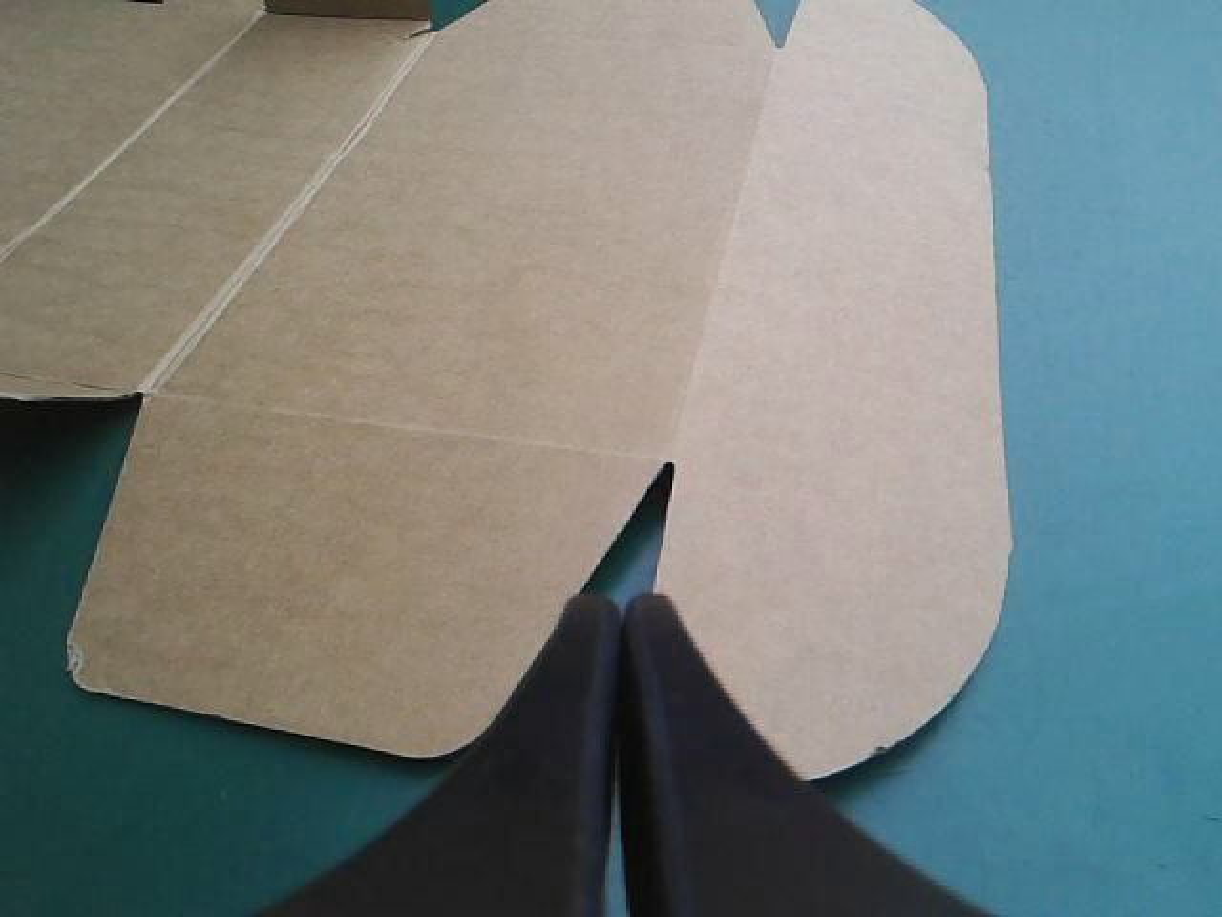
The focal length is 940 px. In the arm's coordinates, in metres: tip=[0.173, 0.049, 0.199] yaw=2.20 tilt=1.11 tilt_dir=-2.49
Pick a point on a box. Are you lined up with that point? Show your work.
Box: pixel (478, 285)
Spot straight below the gripper: below the image
Gap right in the image ≈ -0.057 m
Gap up in the image ≈ 0.219 m
Image right, in the arm's axes = (cos(yaw), sin(yaw)) = (cos(2.20), sin(2.20)) = (-0.589, 0.808)
Image up, in the arm's axes = (-sin(yaw), cos(yaw)) = (-0.808, -0.589)
Move = gap right × image right + gap up × image up = -0.057 × (-0.589, 0.808) + 0.219 × (-0.808, -0.589) = (-0.143, -0.175) m
Target = tip + move = (0.173, 0.049) + (-0.143, -0.175) = (0.030, -0.126) m
Distance to move = √((-0.143)² + (-0.175)²) = 0.226 m
Lined up (within 0.02 m)? 0.226 ≥ 0.02, so no
